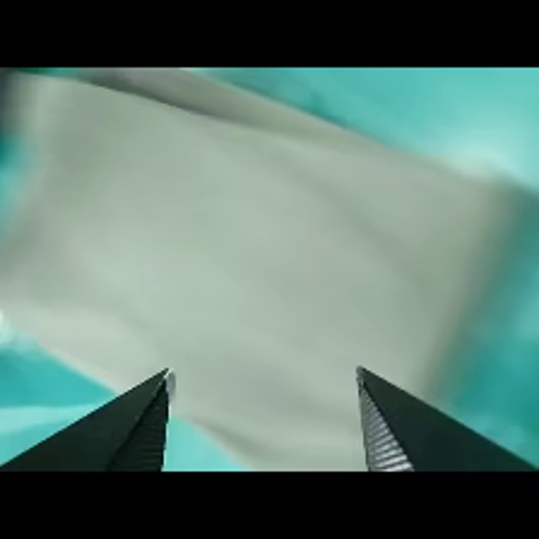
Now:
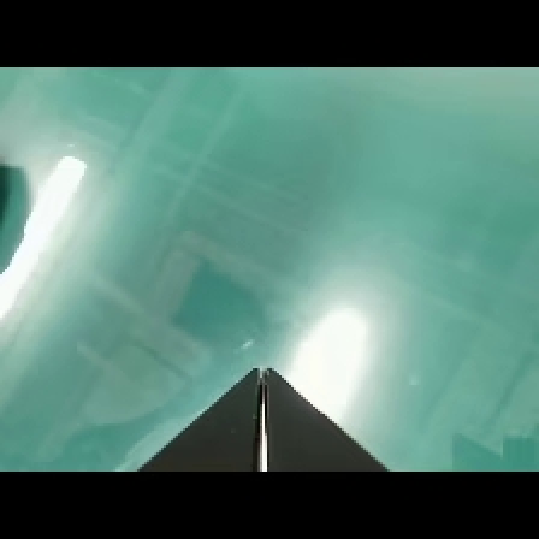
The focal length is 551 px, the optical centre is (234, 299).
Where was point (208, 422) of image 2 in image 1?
on the gripper
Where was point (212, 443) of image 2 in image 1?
on the gripper
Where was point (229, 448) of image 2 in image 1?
on the gripper
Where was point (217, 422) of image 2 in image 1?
on the gripper
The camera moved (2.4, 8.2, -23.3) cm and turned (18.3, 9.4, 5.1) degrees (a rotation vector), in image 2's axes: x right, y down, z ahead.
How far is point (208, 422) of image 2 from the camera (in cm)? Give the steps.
Same point in image 1: it moves with the camera, so can't triangulate
Depth ≈ 12.8 cm
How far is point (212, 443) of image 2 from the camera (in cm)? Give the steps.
Same point in image 1: it moves with the camera, so can't triangulate
Depth ≈ 11.6 cm
